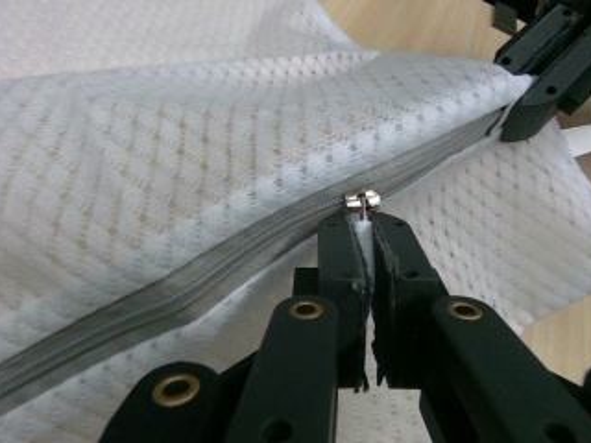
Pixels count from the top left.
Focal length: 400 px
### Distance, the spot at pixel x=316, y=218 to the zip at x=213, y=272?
roughly 1.2 inches

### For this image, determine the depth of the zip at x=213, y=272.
roughly 3.8 inches

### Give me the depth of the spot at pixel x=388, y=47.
roughly 10.2 inches

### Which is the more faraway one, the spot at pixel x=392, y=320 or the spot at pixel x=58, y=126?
the spot at pixel x=58, y=126

